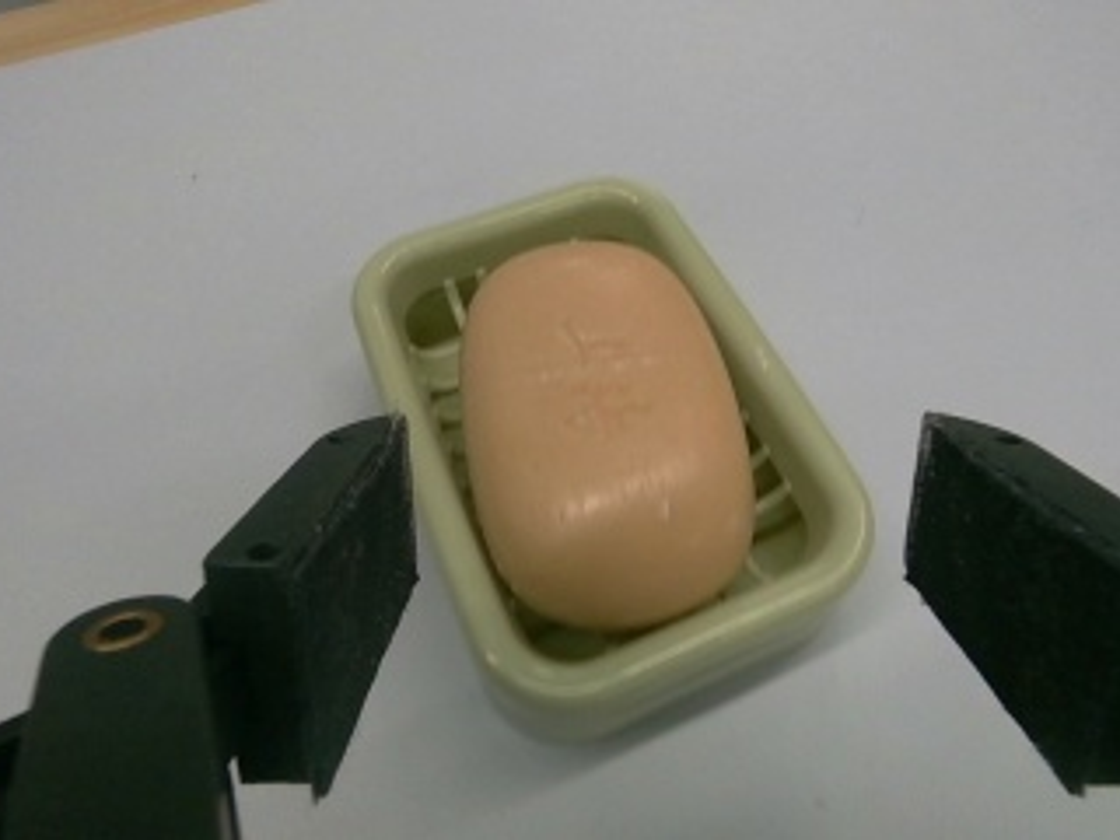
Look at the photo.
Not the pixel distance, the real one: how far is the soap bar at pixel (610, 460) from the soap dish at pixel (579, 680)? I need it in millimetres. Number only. 40
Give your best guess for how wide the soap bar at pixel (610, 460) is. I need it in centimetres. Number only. 5.4
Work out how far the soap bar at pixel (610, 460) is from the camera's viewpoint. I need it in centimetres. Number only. 14.3
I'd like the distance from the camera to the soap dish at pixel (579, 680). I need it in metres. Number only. 0.134
